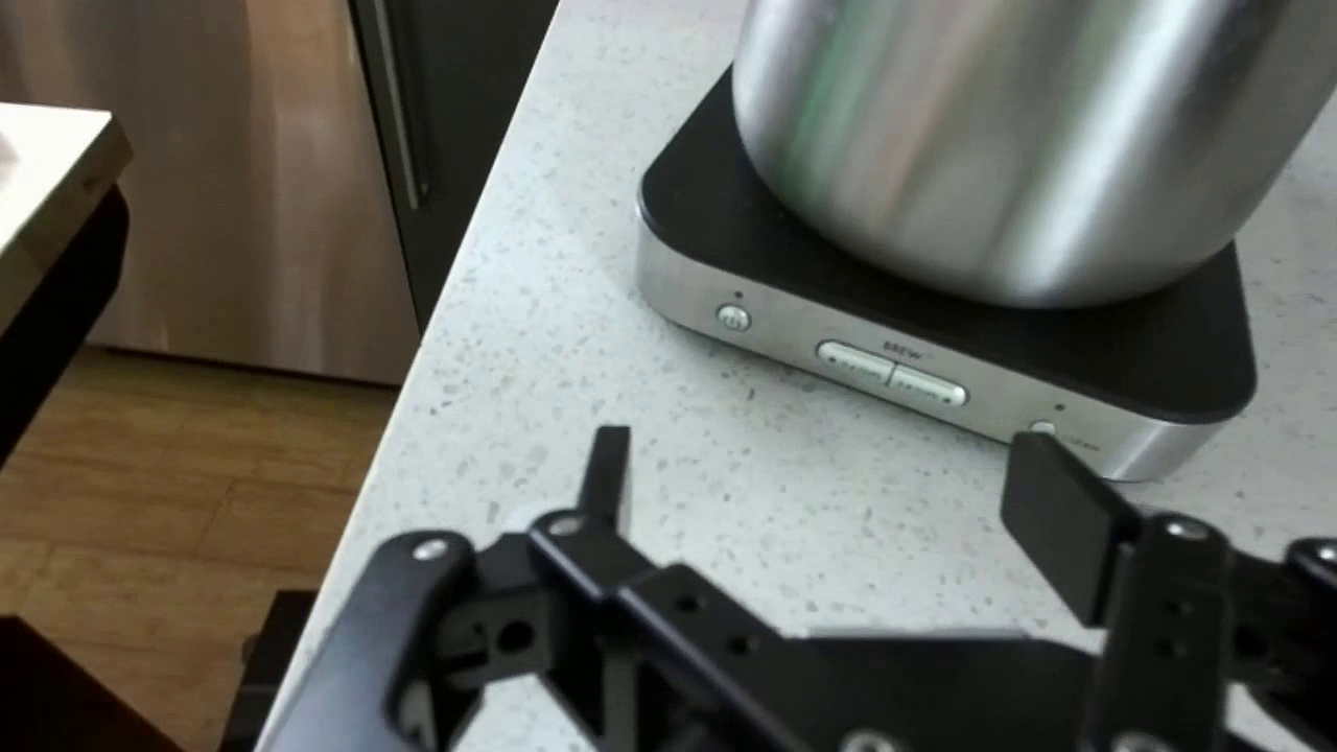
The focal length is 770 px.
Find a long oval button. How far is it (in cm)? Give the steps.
Pixel: (916, 382)
Edge pixels: (892, 374), (966, 400)
Span in the image = sqrt((966 - 892)**2 + (400 - 374)**2) = 78 px
Actual span ~ 2.0 cm
Distance from the camera = focal length * actual span / span in the image = 770 * 2.0 / 78 = 19.7 cm
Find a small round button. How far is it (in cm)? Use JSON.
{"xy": [731, 314], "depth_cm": 21.3}
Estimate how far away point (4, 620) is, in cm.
43.2
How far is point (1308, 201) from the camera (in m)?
0.331
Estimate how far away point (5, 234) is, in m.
0.392
